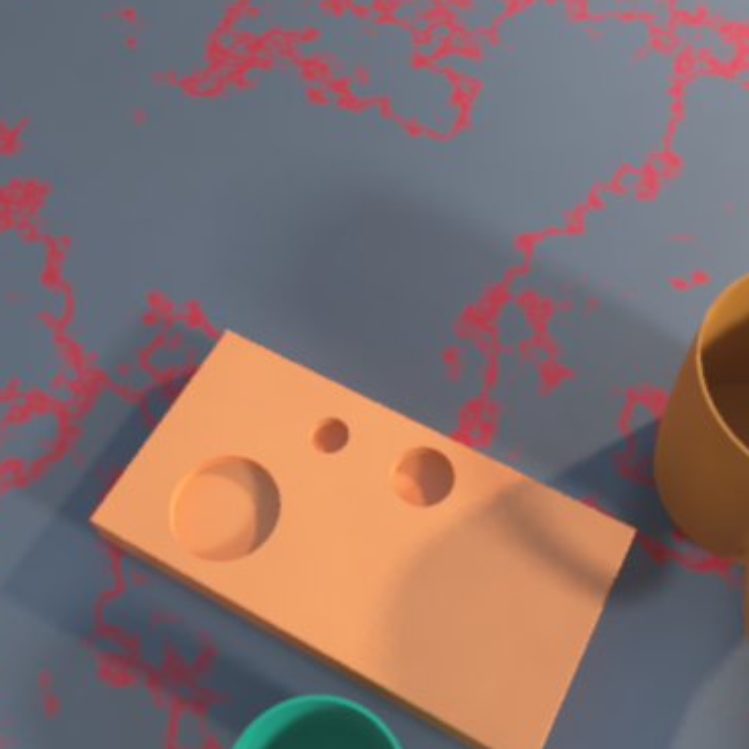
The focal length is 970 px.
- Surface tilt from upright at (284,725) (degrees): 5
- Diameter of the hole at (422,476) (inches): 1
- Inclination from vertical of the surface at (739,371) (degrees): 6
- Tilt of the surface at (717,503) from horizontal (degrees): 87
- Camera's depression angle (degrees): 62
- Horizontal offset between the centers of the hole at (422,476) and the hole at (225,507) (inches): 3
